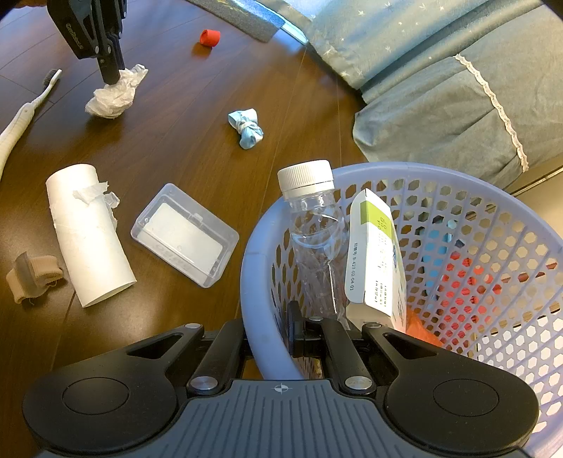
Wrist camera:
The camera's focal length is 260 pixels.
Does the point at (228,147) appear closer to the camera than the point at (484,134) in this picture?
yes

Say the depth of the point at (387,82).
~55.2cm

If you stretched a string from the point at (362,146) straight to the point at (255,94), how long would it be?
~29.0cm

